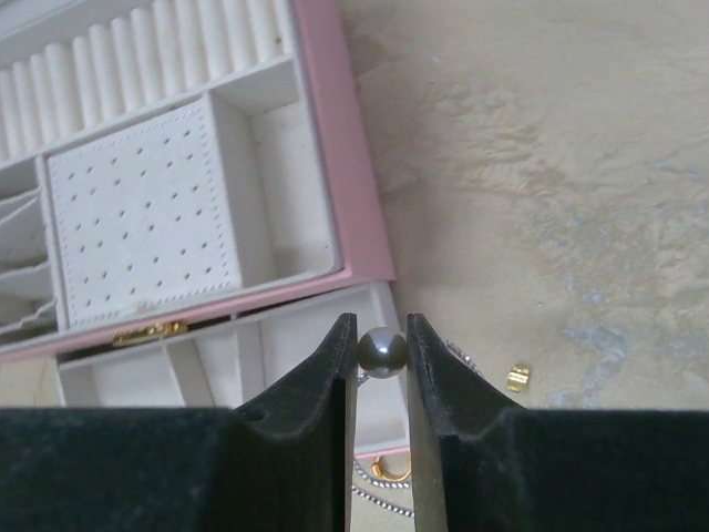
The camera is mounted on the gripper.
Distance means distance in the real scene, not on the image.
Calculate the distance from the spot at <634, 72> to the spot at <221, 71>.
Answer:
About 8.3 in
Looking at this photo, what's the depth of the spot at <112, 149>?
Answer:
About 10.1 in
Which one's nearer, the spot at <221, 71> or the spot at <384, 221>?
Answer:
The spot at <221, 71>
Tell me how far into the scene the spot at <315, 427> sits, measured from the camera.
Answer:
About 2.5 in
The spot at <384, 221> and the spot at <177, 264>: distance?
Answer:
About 4.5 in
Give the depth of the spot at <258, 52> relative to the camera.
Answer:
About 9.4 in
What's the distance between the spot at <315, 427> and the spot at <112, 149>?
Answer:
About 9.4 in
